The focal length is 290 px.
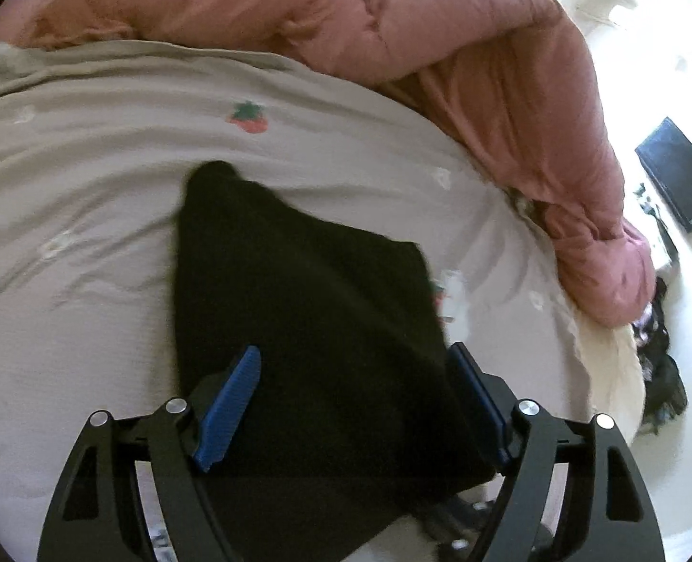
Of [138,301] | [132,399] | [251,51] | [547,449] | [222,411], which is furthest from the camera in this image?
[251,51]

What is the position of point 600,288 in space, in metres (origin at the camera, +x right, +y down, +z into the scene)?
(0.505, 0.019, 0.423)

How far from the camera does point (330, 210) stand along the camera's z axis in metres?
0.275

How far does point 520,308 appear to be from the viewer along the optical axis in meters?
0.360

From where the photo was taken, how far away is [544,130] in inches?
13.54

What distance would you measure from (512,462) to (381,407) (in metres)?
0.087

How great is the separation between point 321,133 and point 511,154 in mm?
349

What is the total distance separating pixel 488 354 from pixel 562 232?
37.2cm

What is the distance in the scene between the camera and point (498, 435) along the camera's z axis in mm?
64

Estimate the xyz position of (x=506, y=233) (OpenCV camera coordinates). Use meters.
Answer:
(0.269, -0.079, 0.437)

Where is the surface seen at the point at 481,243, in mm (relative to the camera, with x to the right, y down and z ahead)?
(189, -52, 380)

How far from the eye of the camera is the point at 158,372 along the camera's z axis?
14.9 centimetres

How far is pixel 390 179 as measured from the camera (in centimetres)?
34.4

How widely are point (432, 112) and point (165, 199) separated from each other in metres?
0.462

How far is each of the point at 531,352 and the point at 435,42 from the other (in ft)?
1.504

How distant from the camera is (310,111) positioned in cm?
34.1

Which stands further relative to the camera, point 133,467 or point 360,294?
point 360,294

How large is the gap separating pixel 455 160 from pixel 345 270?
0.374 m

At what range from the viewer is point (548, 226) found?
1.607 ft

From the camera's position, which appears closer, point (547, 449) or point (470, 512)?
point (547, 449)

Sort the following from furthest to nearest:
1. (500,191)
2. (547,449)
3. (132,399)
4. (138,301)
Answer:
(500,191) > (138,301) > (132,399) > (547,449)

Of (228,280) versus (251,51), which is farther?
(251,51)

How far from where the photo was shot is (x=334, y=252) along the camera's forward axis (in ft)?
0.631
